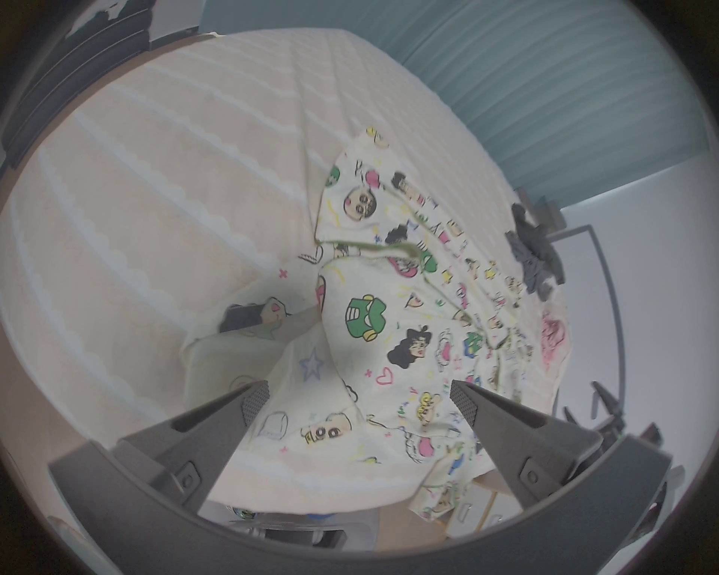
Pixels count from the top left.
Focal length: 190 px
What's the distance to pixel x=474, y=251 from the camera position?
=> around 33.2 cm
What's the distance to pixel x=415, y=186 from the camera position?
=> around 26.8 cm
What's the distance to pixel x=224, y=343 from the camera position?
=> around 11.7 cm
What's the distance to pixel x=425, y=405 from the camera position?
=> around 20.9 cm
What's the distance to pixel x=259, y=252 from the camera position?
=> around 15.4 cm
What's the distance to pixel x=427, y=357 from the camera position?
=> around 22.8 cm
